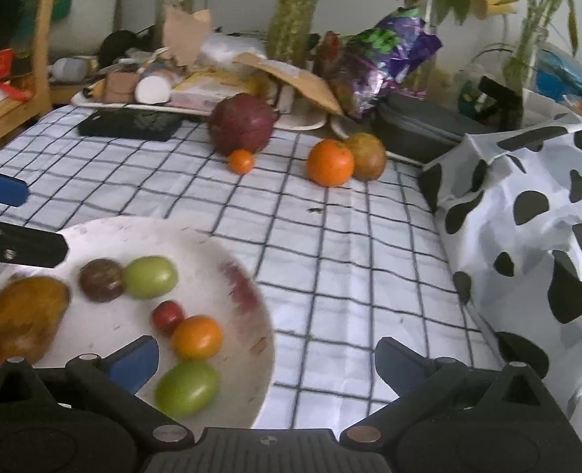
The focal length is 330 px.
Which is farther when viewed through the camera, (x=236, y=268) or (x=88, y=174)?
(x=88, y=174)

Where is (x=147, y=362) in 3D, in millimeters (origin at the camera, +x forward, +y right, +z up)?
(104, -51, -45)

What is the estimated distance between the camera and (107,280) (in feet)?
0.641

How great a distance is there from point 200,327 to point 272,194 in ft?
0.611

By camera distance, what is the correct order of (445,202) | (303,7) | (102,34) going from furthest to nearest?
(102,34)
(303,7)
(445,202)

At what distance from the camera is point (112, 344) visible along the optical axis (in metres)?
0.180

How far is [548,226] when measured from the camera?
27.4 cm

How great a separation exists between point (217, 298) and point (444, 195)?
0.292 m

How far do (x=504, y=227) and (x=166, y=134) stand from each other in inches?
16.13

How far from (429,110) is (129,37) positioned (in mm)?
836

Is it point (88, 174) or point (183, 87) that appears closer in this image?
point (88, 174)

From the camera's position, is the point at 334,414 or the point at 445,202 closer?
the point at 334,414

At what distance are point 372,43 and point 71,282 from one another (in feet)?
1.572

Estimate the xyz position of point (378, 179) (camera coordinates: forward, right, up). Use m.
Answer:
(0.400, 0.110, 0.072)

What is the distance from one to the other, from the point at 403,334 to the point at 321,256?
9.6cm

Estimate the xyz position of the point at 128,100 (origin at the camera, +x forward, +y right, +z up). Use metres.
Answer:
(0.432, -0.243, 0.214)

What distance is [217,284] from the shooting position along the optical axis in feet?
0.723

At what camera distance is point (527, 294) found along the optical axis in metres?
0.227

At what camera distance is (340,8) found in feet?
2.776

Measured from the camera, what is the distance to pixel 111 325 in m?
0.190

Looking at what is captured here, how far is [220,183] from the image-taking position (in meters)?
0.335

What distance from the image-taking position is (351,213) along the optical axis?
0.331m

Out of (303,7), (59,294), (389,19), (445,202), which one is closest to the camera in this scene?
(59,294)
